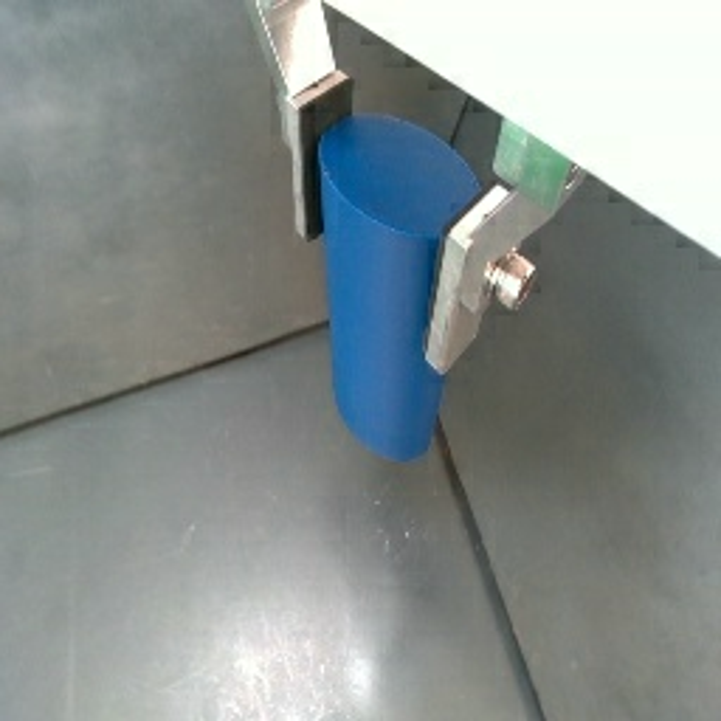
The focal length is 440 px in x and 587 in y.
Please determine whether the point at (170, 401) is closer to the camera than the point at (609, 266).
no

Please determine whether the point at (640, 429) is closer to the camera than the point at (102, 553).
yes

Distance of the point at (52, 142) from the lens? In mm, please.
approximately 280 mm

